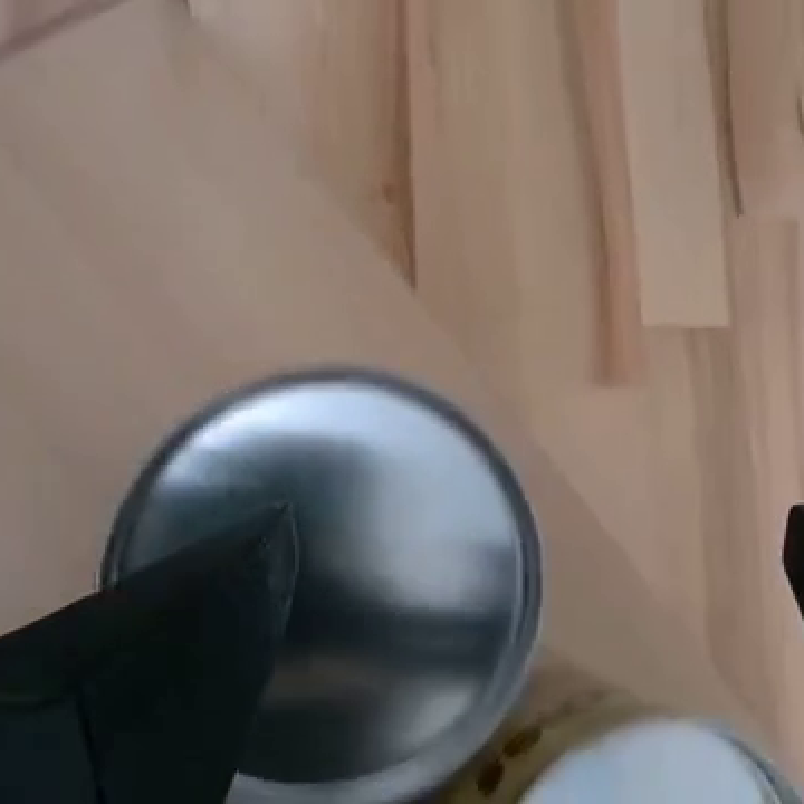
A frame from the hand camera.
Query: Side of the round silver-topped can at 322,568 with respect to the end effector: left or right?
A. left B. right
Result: A
